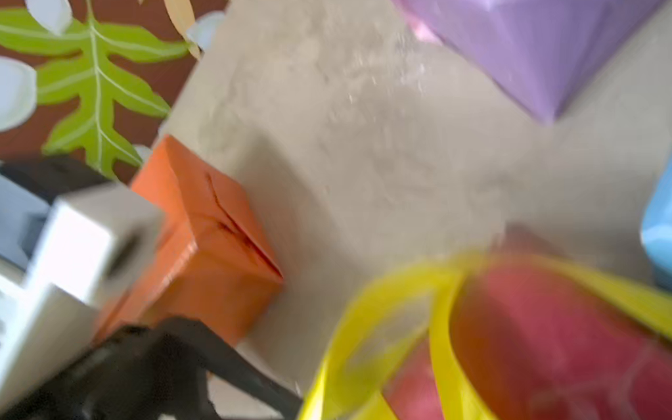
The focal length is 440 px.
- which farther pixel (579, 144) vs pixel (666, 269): Pixel (579, 144)
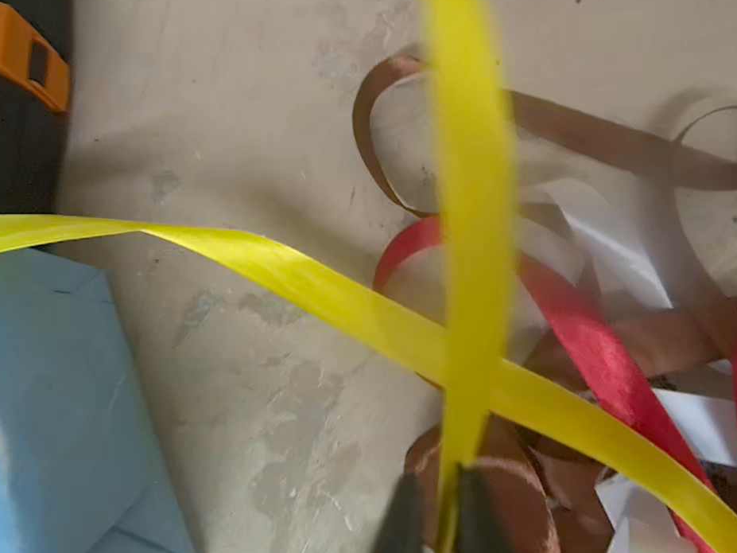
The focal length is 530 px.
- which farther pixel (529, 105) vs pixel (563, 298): Pixel (529, 105)
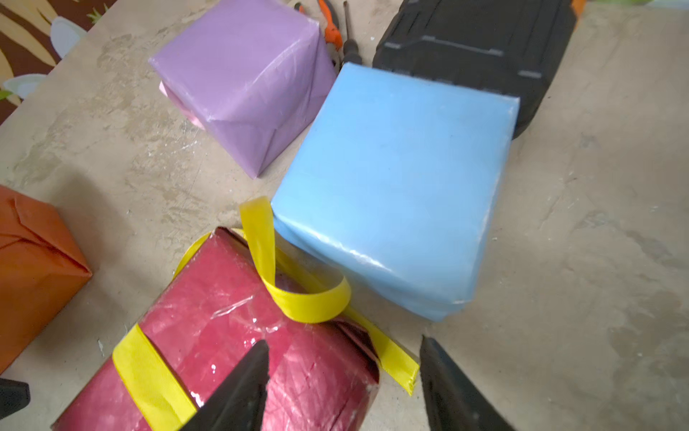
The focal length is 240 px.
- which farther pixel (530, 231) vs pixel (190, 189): Pixel (190, 189)
